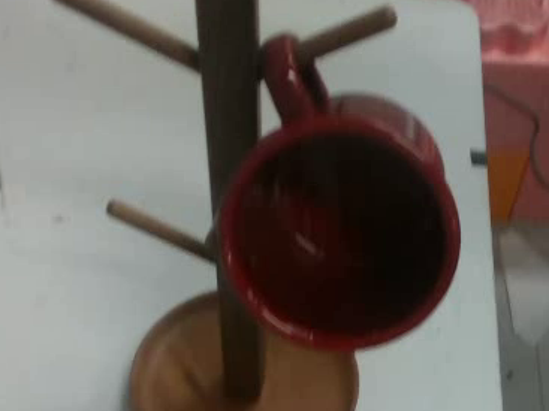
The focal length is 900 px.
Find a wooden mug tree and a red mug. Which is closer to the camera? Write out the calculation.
Wooden mug tree: pixel (237, 402), depth ~ 58.7 cm
Red mug: pixel (340, 233), depth ~ 45.7 cm
Compare the depths: 45.7 < 58.7
Closer: red mug
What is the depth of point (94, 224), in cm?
67.6
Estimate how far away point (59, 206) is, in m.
0.684
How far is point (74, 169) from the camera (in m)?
0.707
